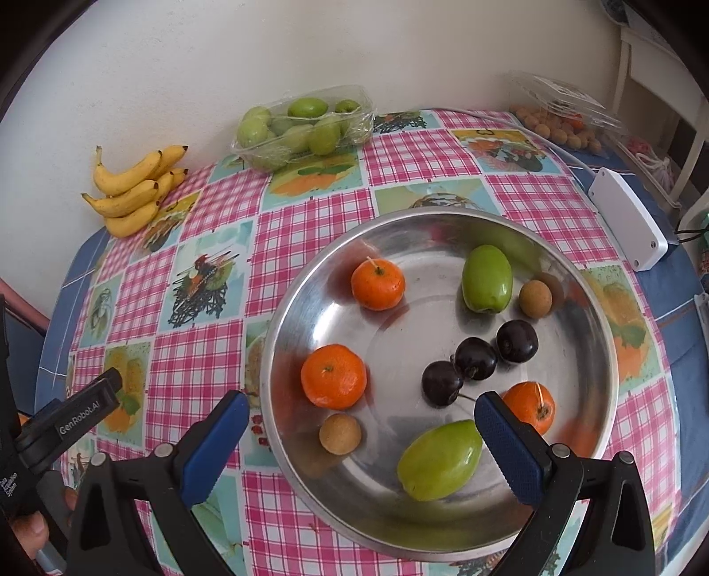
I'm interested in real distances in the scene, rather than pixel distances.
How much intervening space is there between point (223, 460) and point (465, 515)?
141 mm

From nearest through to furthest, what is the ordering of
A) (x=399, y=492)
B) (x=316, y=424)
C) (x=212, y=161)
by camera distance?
(x=399, y=492)
(x=316, y=424)
(x=212, y=161)

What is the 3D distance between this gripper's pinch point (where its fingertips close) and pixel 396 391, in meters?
0.052

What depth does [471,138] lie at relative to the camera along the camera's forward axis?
285 mm

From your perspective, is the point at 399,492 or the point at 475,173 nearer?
the point at 399,492

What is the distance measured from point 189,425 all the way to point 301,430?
0.115 metres

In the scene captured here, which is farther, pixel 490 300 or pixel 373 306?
pixel 373 306

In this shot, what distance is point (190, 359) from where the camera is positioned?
0.699 ft

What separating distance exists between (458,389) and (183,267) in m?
0.306

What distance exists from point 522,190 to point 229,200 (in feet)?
1.144

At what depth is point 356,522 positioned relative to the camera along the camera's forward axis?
0.384ft

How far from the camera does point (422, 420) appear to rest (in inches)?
6.39

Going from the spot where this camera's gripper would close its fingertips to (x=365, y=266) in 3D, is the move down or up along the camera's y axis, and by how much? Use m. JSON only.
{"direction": "up", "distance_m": 0.067}

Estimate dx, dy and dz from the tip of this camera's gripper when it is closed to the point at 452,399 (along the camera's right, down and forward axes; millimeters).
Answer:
(54, 15, 21)

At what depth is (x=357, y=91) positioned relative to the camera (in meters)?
0.307

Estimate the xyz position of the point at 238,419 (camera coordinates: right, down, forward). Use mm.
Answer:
(-47, 42, 92)

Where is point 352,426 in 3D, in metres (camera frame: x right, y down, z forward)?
(-0.004, 0.067, 0.151)

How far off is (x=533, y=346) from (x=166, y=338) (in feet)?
1.050

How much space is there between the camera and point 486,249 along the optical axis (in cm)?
17.5

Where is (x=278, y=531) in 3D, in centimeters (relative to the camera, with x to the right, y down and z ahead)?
(-5.7, 15.3, 13.9)

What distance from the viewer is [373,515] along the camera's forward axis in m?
0.126

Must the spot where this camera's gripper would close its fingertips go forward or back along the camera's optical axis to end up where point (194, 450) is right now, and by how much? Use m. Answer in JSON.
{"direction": "back", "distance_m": 0.066}

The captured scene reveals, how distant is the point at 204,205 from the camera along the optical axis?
12.40 inches

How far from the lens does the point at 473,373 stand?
0.499 ft

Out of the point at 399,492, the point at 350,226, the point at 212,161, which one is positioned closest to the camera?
the point at 399,492

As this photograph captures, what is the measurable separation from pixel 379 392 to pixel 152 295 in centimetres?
28.8

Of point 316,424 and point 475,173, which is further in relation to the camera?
point 475,173
